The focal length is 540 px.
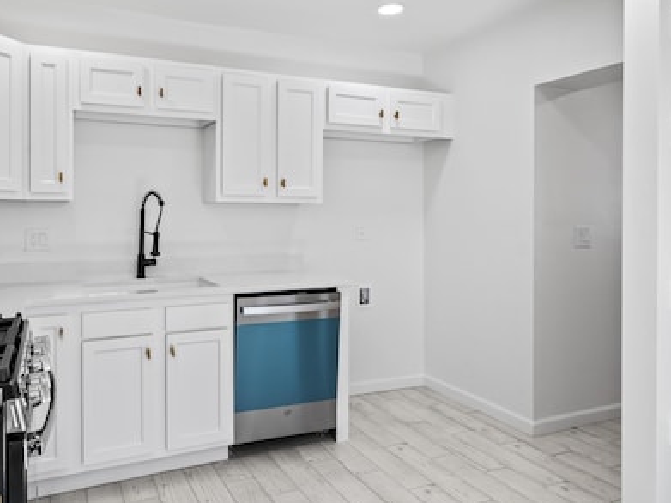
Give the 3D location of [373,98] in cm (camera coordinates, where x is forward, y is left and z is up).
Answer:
(356, -24, 102)

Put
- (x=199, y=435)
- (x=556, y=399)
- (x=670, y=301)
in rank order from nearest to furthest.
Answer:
1. (x=670, y=301)
2. (x=199, y=435)
3. (x=556, y=399)

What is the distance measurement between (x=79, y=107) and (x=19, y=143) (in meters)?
0.37

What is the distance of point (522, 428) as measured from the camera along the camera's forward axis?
11.6 ft

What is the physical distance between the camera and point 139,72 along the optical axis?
9.14 ft

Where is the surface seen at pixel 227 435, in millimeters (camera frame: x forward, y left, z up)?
(2868, 577, -955)

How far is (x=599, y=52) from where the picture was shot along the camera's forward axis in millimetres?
2923

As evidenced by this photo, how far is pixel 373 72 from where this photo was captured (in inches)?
156

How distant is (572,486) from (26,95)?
130 inches

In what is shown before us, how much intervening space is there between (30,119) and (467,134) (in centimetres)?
275

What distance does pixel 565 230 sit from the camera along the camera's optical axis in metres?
3.55

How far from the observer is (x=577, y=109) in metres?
3.54

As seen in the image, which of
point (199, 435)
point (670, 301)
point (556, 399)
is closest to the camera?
point (670, 301)

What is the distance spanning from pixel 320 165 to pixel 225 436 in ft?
5.52

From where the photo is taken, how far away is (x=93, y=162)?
3.00 metres

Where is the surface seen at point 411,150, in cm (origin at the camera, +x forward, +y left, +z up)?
(417, -56, 78)

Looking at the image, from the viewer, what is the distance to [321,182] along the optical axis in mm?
3469

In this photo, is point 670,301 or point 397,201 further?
point 397,201

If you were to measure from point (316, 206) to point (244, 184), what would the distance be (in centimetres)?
76

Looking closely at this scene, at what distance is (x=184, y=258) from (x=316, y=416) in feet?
4.01

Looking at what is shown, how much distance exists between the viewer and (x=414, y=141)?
13.5 ft

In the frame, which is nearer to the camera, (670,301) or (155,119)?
(670,301)
